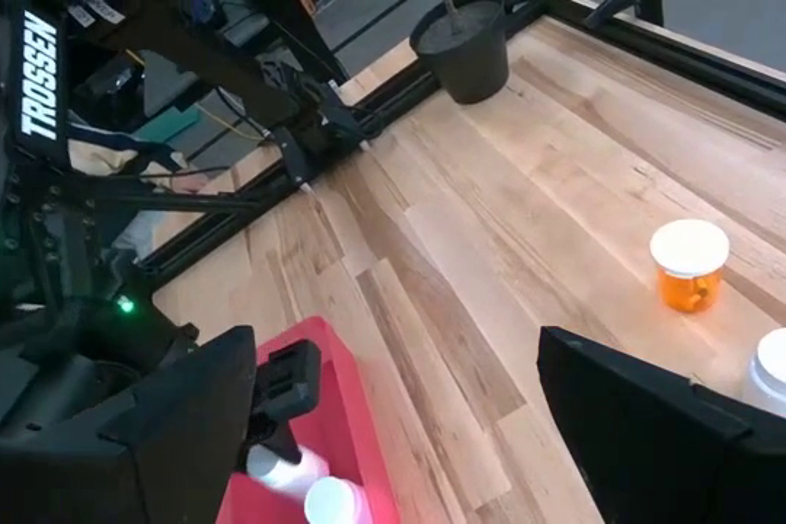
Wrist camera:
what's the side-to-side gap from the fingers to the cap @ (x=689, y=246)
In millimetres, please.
218 to the right
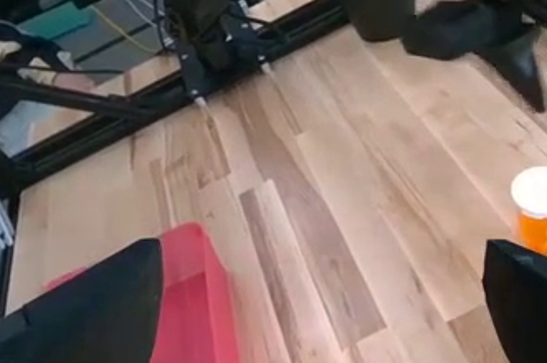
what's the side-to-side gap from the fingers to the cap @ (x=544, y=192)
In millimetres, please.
189 to the right
